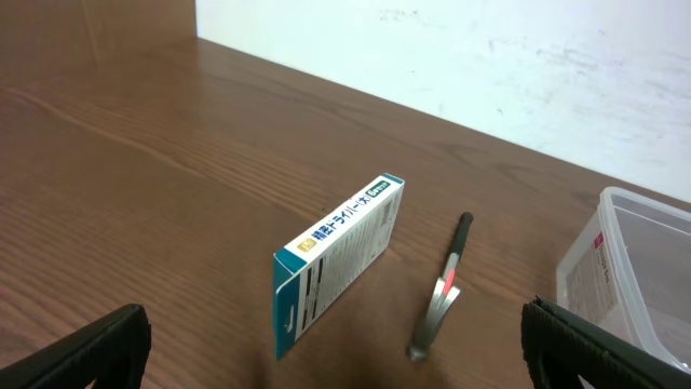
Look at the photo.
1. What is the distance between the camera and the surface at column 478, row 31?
Around 512 mm.
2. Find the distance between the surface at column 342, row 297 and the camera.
It's about 286 mm away.
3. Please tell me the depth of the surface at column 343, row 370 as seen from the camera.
I'd estimate 240 mm.
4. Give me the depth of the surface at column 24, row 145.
About 356 mm from the camera.
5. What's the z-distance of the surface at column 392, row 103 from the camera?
Maybe 613 mm.
